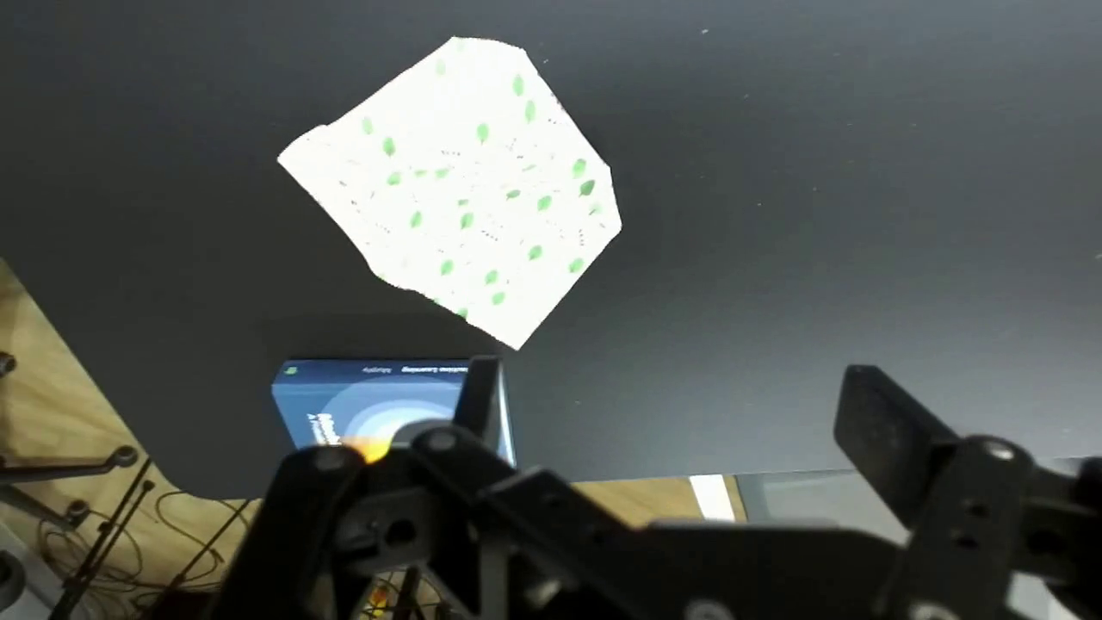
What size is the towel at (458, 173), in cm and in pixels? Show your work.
Real span ≈ 24.4 cm
Edge pixels: (383, 86), (564, 296)
Apparent span = √((564 - 383)² + (296 - 86)²) = 277 px
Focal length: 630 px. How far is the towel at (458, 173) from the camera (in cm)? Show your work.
Depth = focal length × real span / apparent span = 630 × 24.4 / 277 = 55.5 cm
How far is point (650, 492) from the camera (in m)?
1.896
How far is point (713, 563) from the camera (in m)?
0.088
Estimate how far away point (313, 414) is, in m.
0.674
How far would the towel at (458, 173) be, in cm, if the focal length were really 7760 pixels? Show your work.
Depth = focal length × real span / apparent span = 7760 × 24.4 / 277 = 683.6 cm
